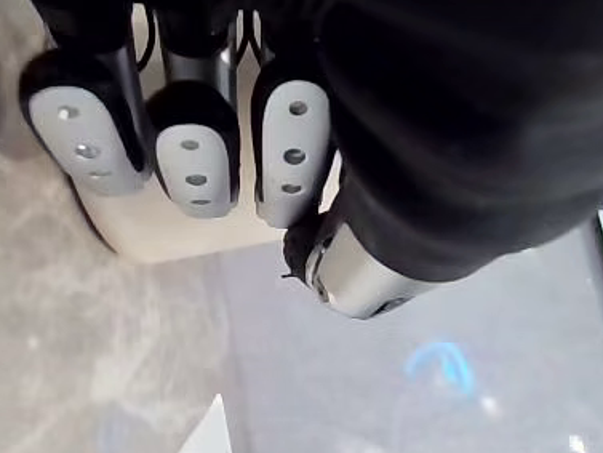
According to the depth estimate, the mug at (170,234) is fourteen centimetres from the camera.
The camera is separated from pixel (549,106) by five centimetres.
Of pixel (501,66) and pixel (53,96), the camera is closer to pixel (501,66).
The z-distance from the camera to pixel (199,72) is twelve centimetres.
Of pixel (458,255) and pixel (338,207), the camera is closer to pixel (458,255).
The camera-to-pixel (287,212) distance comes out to twelve centimetres.
